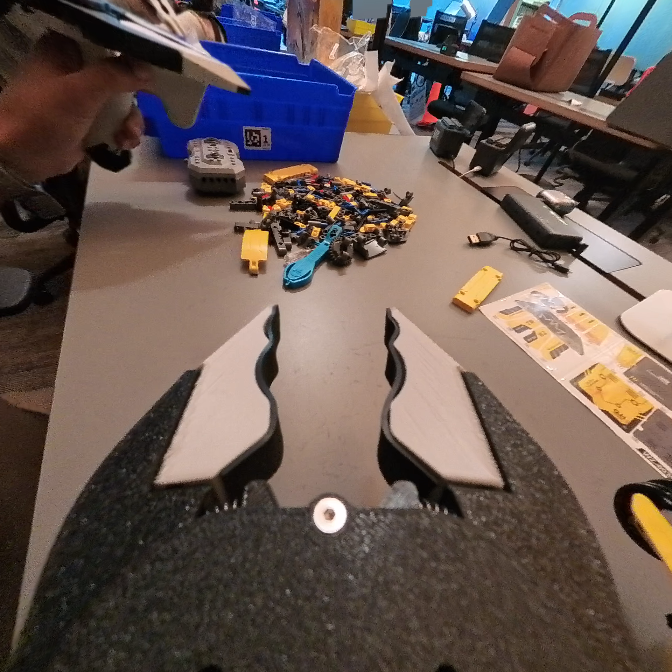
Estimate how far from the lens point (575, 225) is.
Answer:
That's 18.7 inches.
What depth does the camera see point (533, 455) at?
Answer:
Depth: 2.6 inches.
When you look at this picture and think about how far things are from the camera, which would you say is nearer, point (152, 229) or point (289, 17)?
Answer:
Point (152, 229) is the nearer one.
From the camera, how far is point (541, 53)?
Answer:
58.0 inches, roughly.
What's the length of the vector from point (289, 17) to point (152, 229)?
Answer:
Around 38.2 inches, point to point.
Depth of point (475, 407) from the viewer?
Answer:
It's roughly 3.1 inches from the lens.
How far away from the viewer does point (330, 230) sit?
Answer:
About 12.2 inches from the camera.
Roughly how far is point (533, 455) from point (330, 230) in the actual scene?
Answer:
The distance is about 11.3 inches.
